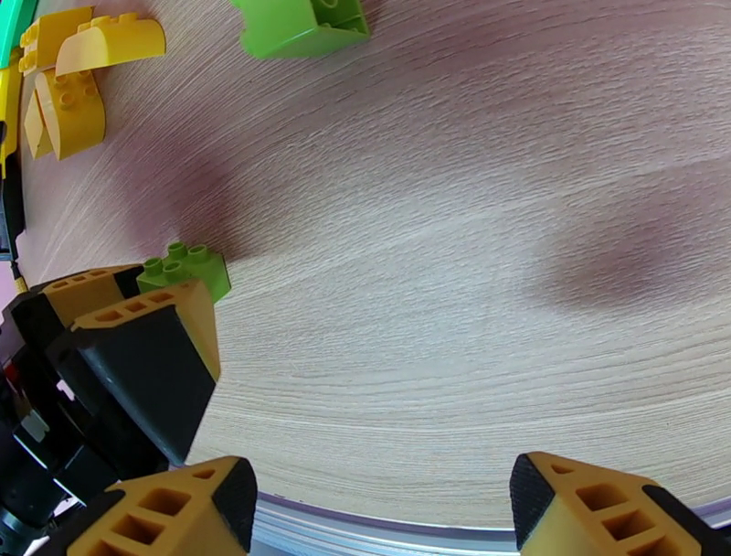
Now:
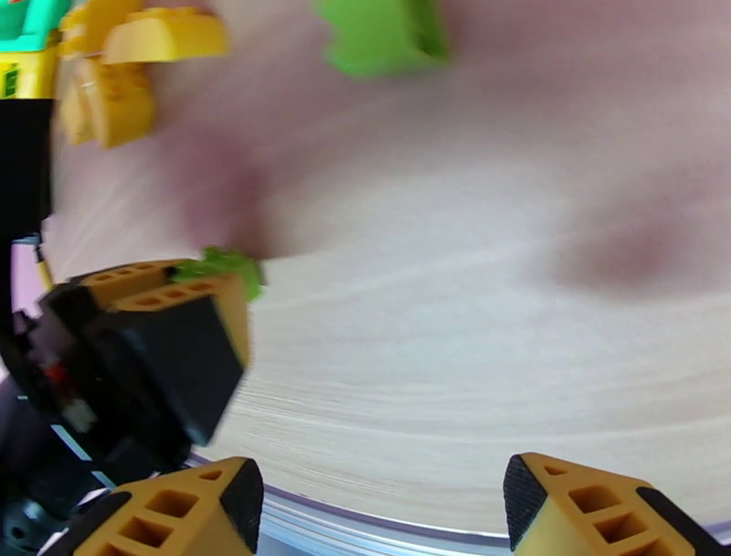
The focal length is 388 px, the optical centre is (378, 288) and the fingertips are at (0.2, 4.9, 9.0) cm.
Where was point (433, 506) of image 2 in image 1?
[405, 500]
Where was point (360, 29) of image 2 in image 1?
[264, 12]
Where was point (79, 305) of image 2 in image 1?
[37, 314]
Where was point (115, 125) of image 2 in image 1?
[68, 135]
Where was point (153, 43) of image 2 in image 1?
[98, 50]
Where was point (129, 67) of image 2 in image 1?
[80, 76]
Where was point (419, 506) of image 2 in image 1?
[392, 501]
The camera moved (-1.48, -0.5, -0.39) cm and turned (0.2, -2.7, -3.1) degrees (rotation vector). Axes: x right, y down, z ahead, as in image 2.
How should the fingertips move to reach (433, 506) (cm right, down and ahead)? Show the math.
In image 1: (405, 500)
Lens distortion: too large to triangulate
Depth ≈ 21.4 cm
Right of the camera ≈ 3.5 cm
Down from the camera ≈ 13.8 cm
From the fingertips = (right, down, depth) − fingertips = (3.5, 13.8, 21.4) − (0.2, 4.9, 9.0) = (3.3, 8.9, 12.4) cm
Between the fingers? no
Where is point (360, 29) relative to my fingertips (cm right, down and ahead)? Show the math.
In image 1: (264, 12)
Lens distortion: too large to triangulate
Depth ≈ 7.5 cm
Right of the camera ≈ -0.4 cm
Down from the camera ≈ -6.1 cm
From the fingertips = (right, down, depth) − fingertips = (-0.4, -6.1, 7.5) − (0.2, 4.9, 9.0) = (-0.6, -11.0, -1.5) cm
Between the fingers? no
